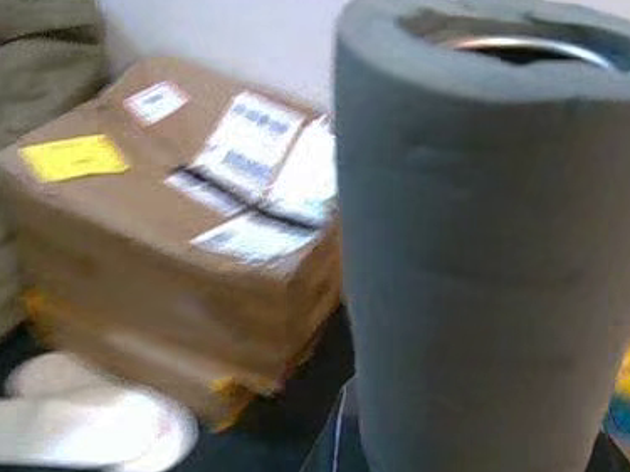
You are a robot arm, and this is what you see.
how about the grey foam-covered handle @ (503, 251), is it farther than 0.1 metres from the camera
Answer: nope
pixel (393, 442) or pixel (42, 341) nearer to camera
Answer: pixel (393, 442)
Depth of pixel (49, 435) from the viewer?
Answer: 0.872 metres
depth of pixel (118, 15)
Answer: 0.969 metres
